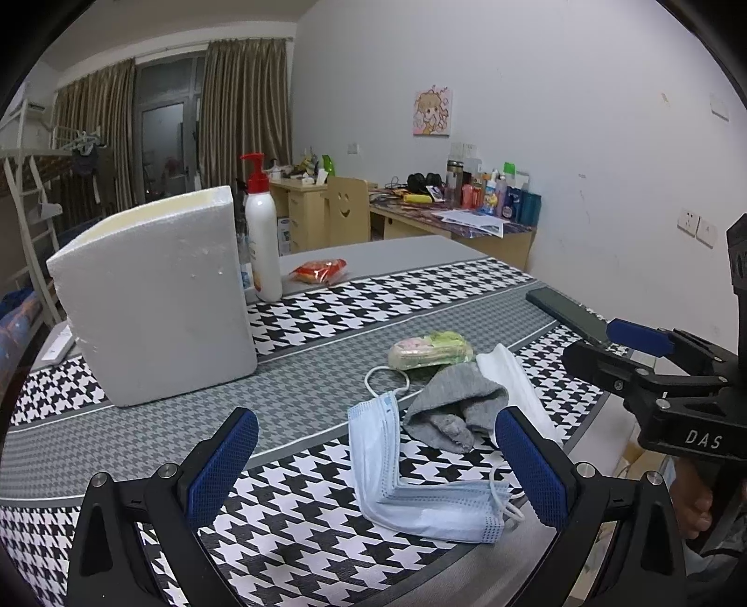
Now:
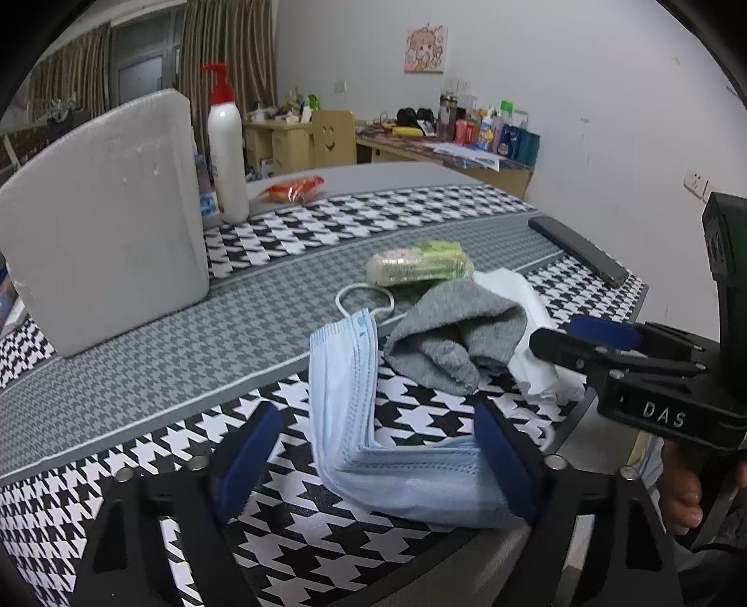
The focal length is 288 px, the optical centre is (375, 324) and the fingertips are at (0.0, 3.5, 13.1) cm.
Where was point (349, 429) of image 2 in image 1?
[384, 476]
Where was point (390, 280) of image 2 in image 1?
[406, 366]
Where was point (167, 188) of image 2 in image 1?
[229, 286]
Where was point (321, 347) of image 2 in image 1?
[358, 419]
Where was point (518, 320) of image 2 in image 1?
[502, 398]
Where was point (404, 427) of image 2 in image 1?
[417, 477]
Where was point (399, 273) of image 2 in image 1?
[414, 361]
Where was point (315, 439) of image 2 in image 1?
[357, 484]
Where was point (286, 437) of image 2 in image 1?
[331, 484]
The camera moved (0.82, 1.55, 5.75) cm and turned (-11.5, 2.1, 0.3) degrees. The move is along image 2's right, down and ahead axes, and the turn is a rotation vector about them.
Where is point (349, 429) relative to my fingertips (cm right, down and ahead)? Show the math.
Match in image 1: (384, 476)
Lens distortion: noticeable, but triangulation still works here
Corrected for the turn = (384, 476) rotated by (11.5, -2.1, -0.3) degrees = (374, 408)
Disparity in x = 374 - 349 = 25 px
Pixels from centre = 374 - 375 = -1 px
Depth = (focal length × move right - pixels from centre × move ahead) / disparity = (288 × 0.82 - (-1) × 5.75) / 25 = (236.16 - (-5.75)) / 25 = 241.91 / 25 = 9.7 cm
Right of the camera ≈ -0.9 cm
Down from the camera ≈ 3.7 cm
Offset = (right, down, depth) - fingertips = (-0.9, 3.7, 9.7) - (0.0, 3.5, 13.1) = (-0.9, 0.2, -3.4) cm
Would closing now pinch that exact spot? maybe
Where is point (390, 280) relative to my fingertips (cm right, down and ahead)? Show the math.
Match in image 1: (406, 366)
Lens distortion: small
Corrected for the turn = (406, 366) rotated by (11.5, -2.1, -0.3) degrees = (395, 308)
Disparity in y = 308 - 280 = 28 px
Pixels from centre = 308 - 324 = -16 px
Depth = (focal length × move down - pixels from centre × move ahead) / disparity = (288 × 1.55 - (-16) × 5.75) / 28 = (446.4 - (-92)) / 28 = 538.4 / 28 = 19.2 cm
Right of the camera = (x - centre x) × depth / focal length = (390 - 375) × 19.2 / 288 = 1.0 cm
Down from the camera = (y - centre y) × depth / focal length = (280 - 324) × 19.2 / 288 = -2.9 cm
Offset = (right, down, depth) - fingertips = (1.0, -2.9, 19.2) - (0.0, 3.5, 13.1) = (1.0, -6.4, 6.1) cm
Would closing now pinch that exact spot? no
